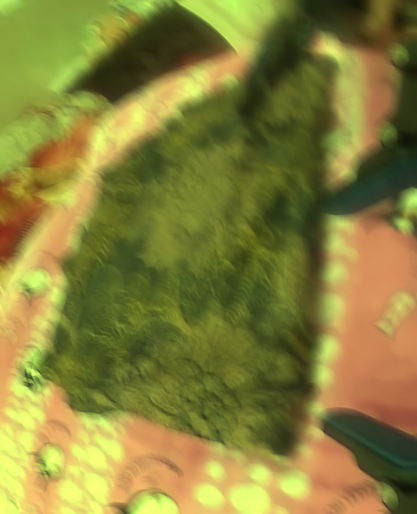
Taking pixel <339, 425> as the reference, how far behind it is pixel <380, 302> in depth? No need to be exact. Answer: 46 mm
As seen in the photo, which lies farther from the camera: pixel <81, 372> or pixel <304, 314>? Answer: Pixel <81, 372>
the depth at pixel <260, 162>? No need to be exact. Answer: 240 mm
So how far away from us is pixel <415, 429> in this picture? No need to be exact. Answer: 86 mm
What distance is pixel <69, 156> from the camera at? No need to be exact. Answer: 940 mm
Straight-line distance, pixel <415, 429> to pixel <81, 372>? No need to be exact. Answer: 233 mm
